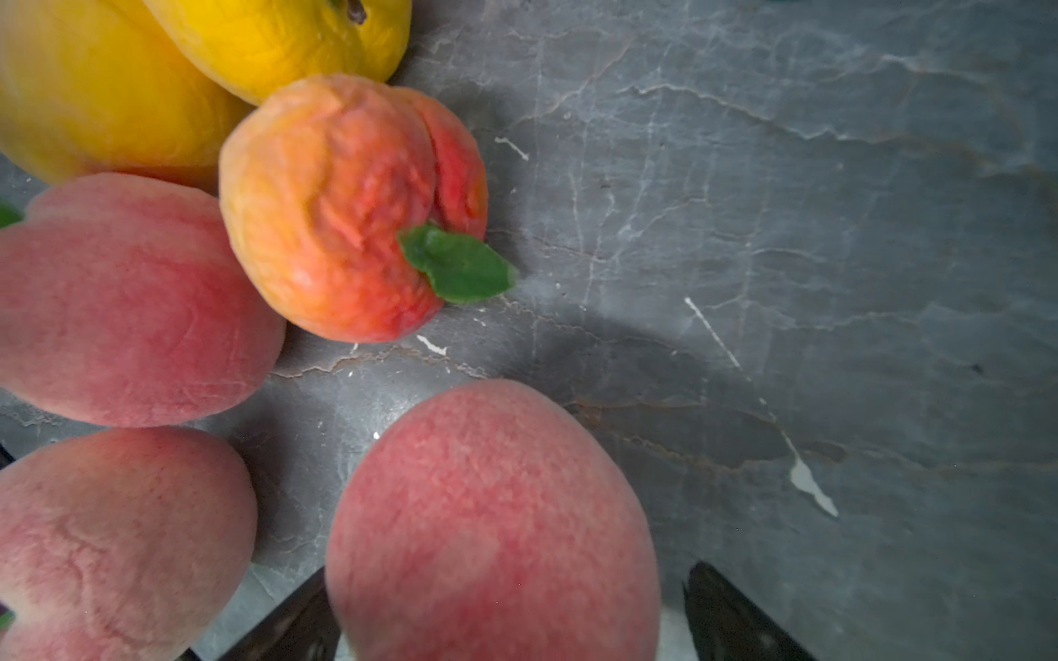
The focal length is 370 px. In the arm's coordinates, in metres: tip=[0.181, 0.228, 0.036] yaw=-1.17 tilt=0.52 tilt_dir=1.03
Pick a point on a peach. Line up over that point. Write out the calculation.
Peach: pixel (141, 334)
Spot straight below the gripper: (550, 485)
Error right in the picture ≈ -0.099 m
Error up in the picture ≈ 0.048 m
Picture right, in the arm's axes = (cos(yaw), sin(yaw)) = (cos(-1.17), sin(-1.17)) = (0.390, -0.921)
Picture up, in the arm's axes = (-sin(yaw), cos(yaw)) = (0.921, 0.390)
Move = error right × picture right + error up × picture up = -0.099 × (0.390, -0.921) + 0.048 × (0.921, 0.390) = (0.006, 0.110) m
Target = tip + move = (0.181, 0.228) + (0.006, 0.110) = (0.187, 0.338) m
Length of the move = √(0.006² + 0.110²) = 0.110 m
Lined up already (within 0.02 m)? 0.110 ≥ 0.02, so no
